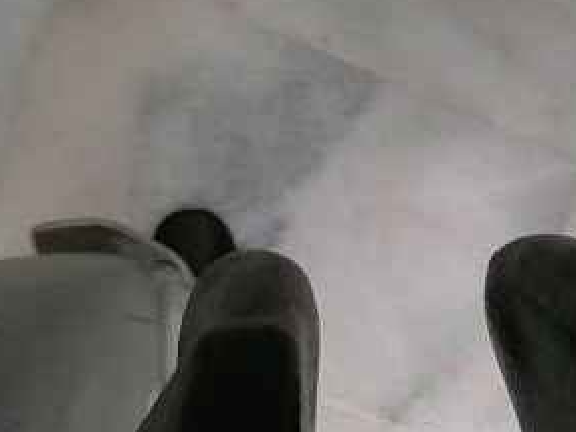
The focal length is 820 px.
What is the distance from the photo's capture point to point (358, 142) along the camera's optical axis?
2.092ft

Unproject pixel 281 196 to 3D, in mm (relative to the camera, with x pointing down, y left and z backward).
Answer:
(-15, 4, -637)

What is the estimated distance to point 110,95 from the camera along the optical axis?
635 mm

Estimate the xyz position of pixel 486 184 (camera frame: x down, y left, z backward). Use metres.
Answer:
(-0.024, -0.156, -0.640)

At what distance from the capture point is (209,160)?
25.05 inches

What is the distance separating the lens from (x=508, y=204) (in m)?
0.64

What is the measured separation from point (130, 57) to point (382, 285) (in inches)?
10.38

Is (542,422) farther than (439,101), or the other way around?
(439,101)

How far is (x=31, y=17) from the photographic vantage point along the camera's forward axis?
0.63 metres

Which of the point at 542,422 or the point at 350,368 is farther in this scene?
the point at 350,368

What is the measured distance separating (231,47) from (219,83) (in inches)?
1.17

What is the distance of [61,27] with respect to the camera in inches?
24.98

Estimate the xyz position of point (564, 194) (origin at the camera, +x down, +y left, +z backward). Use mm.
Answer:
(-17, -220, -642)

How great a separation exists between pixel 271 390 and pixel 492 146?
0.60 meters

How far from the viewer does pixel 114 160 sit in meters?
0.64

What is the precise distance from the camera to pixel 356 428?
0.64 metres

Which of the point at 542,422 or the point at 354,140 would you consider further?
the point at 354,140

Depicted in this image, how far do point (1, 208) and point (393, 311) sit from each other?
1.032 ft

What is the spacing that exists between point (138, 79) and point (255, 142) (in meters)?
0.10

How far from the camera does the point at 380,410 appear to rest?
0.64 m

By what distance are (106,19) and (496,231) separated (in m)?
0.34
